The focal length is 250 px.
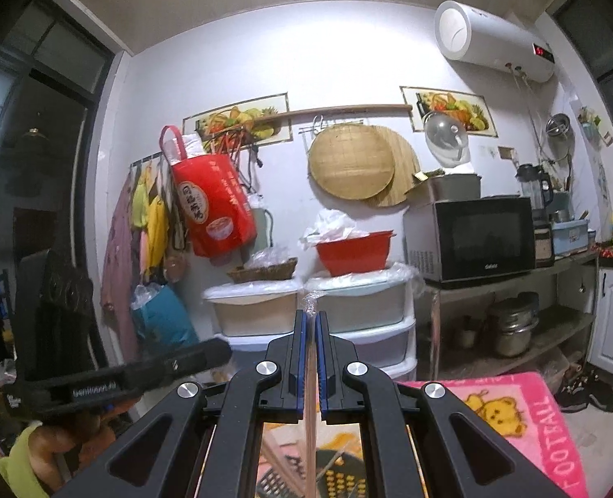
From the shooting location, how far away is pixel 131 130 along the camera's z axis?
3.864ft

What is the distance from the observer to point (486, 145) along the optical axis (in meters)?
1.045

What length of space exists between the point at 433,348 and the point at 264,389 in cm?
79.5

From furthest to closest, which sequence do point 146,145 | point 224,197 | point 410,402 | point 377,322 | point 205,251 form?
point 146,145
point 205,251
point 224,197
point 377,322
point 410,402

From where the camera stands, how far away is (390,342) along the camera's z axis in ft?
2.514

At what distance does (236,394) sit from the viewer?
0.211ft

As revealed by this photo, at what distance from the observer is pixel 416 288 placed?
2.517ft

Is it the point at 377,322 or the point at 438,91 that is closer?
the point at 377,322

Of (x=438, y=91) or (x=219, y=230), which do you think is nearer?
(x=219, y=230)

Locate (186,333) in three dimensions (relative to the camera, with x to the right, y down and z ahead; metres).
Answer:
(-0.560, 0.389, 1.029)

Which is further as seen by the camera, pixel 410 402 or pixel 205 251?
pixel 205 251

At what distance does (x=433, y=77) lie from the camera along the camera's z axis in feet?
3.478

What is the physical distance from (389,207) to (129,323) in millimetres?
1395

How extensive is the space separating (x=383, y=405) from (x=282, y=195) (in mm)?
1099

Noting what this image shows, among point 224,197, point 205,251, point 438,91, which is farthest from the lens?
point 438,91

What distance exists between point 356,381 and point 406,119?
51.67 inches

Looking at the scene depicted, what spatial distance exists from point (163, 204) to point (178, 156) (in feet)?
1.343

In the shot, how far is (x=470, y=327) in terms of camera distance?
2.944ft

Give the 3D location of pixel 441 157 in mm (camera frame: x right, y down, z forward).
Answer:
(659, -455, 1050)

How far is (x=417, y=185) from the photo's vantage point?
0.836m

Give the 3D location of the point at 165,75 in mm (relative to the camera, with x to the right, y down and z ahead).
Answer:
(-936, -1155, 1172)

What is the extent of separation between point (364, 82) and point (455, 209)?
0.860 m

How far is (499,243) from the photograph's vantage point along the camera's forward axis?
65.0cm
